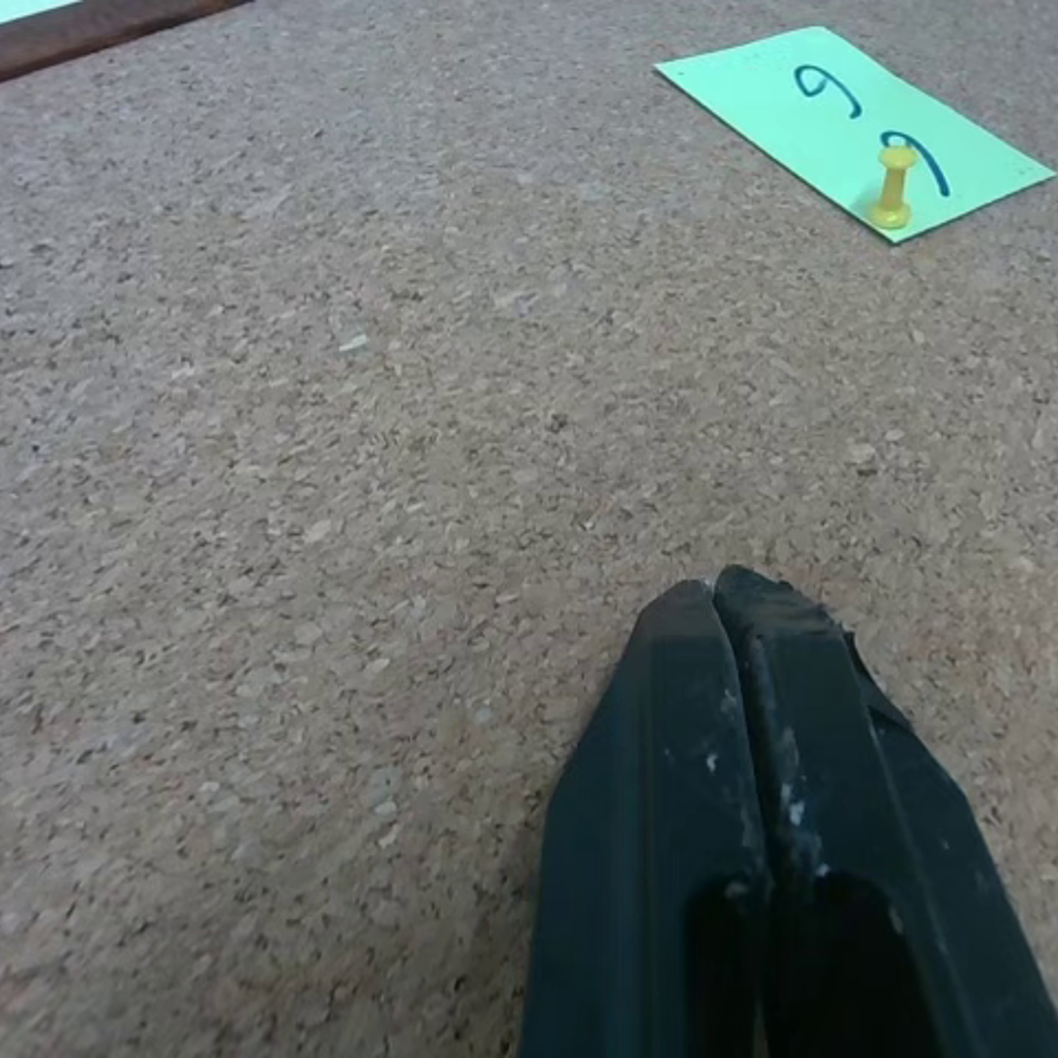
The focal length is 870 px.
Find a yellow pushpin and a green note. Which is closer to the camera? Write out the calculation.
Yellow pushpin: pixel (891, 210), depth ≈ 15.9 cm
Green note: pixel (803, 93), depth ≈ 19.0 cm
Depths: 15.9 < 19.0
Answer: yellow pushpin
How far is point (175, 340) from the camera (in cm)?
12.8
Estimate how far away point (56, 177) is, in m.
0.151
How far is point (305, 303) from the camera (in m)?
0.135
